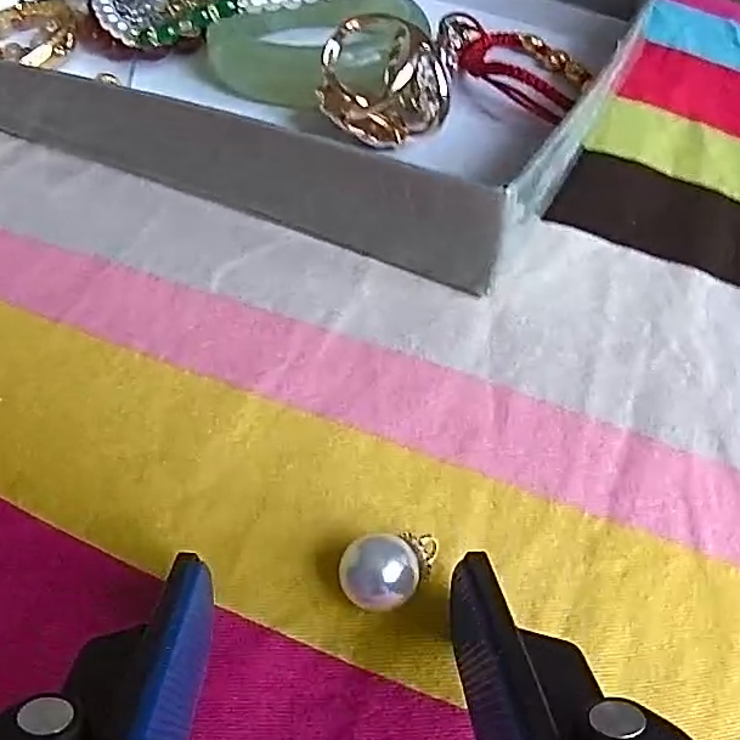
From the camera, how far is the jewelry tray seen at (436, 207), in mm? approx. 159 mm
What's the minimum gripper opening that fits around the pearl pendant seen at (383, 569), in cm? approx. 1.5 cm
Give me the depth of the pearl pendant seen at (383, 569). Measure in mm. approx. 122 mm
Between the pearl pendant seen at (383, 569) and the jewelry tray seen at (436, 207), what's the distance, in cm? approx. 8.1 cm
